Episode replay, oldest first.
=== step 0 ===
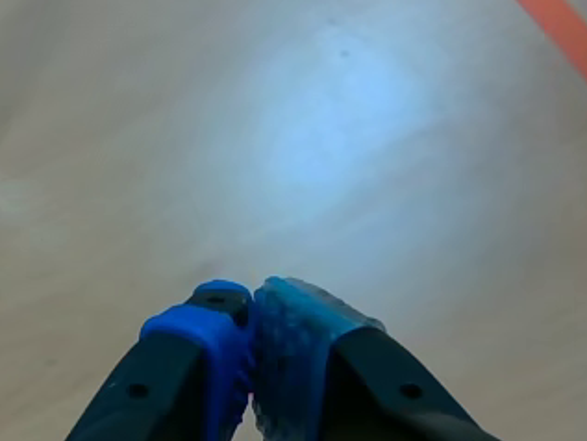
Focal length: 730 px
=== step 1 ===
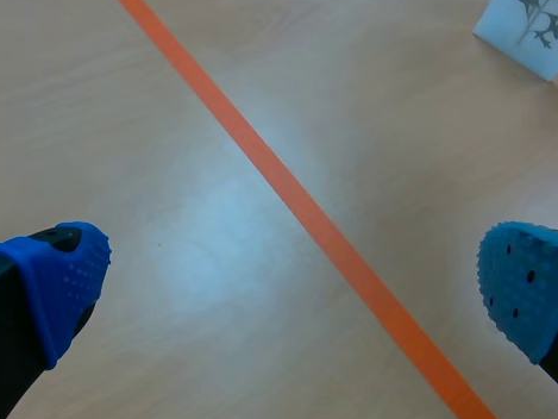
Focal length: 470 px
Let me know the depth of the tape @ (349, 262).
31.7 cm
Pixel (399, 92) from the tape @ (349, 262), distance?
18.0 cm
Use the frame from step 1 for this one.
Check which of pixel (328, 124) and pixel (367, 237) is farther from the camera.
pixel (328, 124)
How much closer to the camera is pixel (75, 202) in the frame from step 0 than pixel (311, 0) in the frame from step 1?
13.2 cm
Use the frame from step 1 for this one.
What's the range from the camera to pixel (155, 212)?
31.5 cm
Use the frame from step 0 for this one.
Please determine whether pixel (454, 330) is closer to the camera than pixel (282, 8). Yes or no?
yes
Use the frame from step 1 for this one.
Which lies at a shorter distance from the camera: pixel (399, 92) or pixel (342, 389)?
pixel (342, 389)
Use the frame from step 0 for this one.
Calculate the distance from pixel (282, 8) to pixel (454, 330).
18.3 cm
